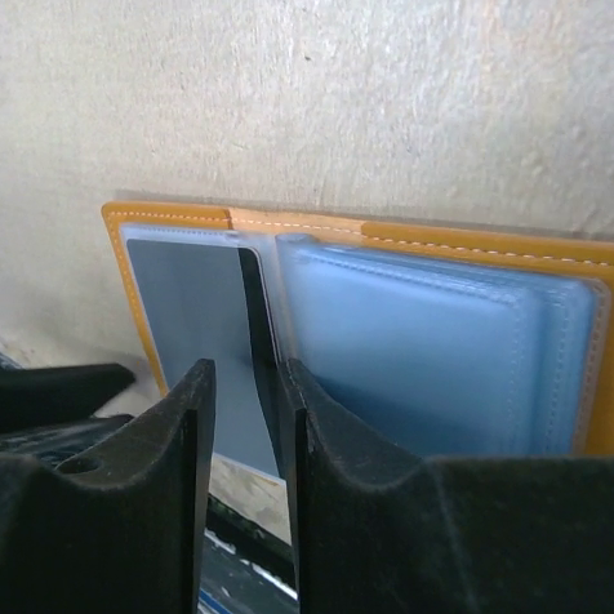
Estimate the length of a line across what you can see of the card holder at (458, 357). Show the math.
Real span ≈ 6.8 cm
Edges: (295, 334), (586, 380)
Span in the image = √((586 − 295)² + (380 − 334)²) = 295 px
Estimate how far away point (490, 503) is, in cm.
3.2
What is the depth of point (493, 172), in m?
0.09
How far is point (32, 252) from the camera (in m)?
0.24
